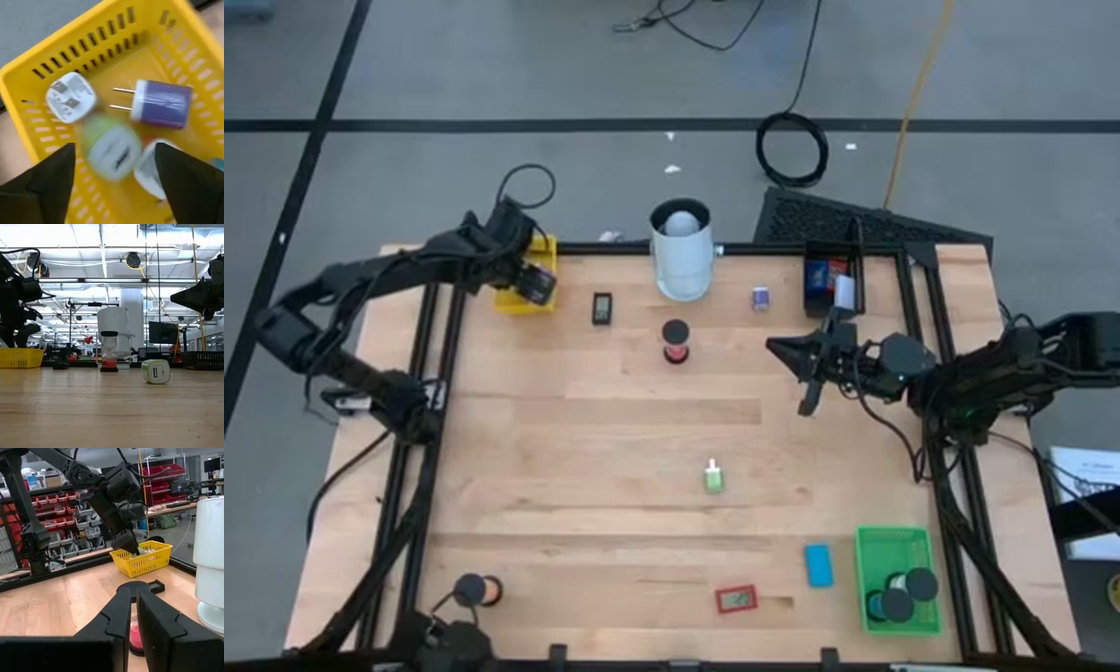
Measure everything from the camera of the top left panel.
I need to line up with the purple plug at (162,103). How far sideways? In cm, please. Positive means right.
2.9
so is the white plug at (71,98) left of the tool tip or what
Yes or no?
Yes
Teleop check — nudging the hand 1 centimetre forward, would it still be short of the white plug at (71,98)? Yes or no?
Yes
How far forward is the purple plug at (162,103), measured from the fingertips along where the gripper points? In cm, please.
1.6
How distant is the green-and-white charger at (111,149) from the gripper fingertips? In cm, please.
0.3
